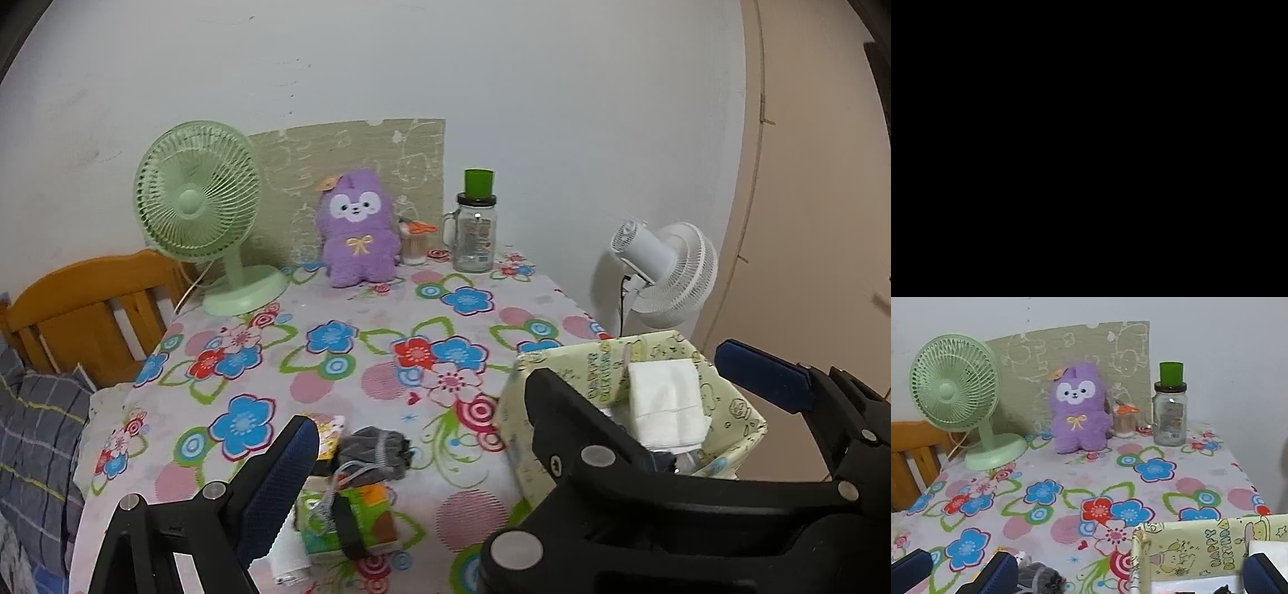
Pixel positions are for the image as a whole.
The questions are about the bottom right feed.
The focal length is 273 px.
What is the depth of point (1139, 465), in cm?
55.8
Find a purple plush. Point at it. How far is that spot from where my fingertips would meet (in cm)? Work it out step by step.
Where the fingertips would meet: pixel (1132, 552), depth: about 12.9 cm
Purple plush: pixel (1082, 408), depth: about 59.3 cm
Ahead = object depth - fingertip depth = 59.3 - 12.9 = 46.4 cm
Right of the fingertips: about -10.9 cm
Down from the fingertips: about -19.1 cm
Distance = sqrt(ahead^2 + right^2 + down^2) = sqrt(46.4^2 + (-10.9)^2 + (-19.1)^2) = 51.3 cm
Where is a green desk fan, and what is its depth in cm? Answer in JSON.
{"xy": [955, 395], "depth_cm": 44.0}
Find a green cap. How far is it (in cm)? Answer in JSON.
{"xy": [1172, 374], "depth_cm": 54.5}
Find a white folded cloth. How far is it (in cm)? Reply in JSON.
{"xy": [1283, 559], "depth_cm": 23.7}
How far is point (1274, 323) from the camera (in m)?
0.592
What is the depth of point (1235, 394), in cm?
70.6
